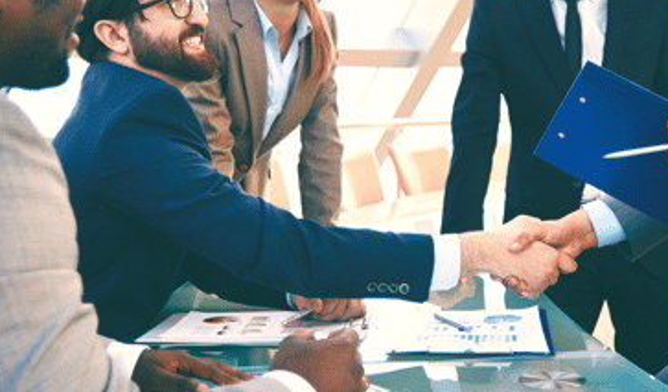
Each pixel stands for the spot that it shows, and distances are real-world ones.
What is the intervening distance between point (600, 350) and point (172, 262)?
807mm

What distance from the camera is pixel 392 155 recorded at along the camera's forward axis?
16.7ft

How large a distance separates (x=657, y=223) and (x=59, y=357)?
1.23m

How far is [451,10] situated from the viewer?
321 inches

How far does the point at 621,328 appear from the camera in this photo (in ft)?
6.50

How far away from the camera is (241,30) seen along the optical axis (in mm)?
2414

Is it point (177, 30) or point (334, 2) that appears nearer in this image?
point (177, 30)

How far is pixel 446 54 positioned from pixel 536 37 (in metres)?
6.60

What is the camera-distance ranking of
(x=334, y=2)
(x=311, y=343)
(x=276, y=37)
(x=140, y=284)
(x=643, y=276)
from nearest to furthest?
1. (x=311, y=343)
2. (x=140, y=284)
3. (x=643, y=276)
4. (x=276, y=37)
5. (x=334, y=2)

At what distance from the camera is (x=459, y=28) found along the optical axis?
27.2 feet

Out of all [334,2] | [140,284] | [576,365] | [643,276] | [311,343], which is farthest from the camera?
[334,2]

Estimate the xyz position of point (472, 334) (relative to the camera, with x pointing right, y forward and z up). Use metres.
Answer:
(0.25, 1.36, -0.24)

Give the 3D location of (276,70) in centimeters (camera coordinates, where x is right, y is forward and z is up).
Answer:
(-18, 249, 40)

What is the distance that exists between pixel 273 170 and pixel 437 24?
3837mm

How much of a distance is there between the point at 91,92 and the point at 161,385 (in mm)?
608

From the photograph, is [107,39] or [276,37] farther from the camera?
[276,37]

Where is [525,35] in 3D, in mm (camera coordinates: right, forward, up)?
(527, 2068, 441)

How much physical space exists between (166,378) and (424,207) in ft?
9.06

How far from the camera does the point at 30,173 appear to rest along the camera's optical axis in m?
0.69

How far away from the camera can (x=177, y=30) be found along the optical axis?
164 centimetres

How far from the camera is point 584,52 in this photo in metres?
2.08

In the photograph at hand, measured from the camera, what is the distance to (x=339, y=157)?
2686 millimetres

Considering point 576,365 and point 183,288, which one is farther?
point 183,288
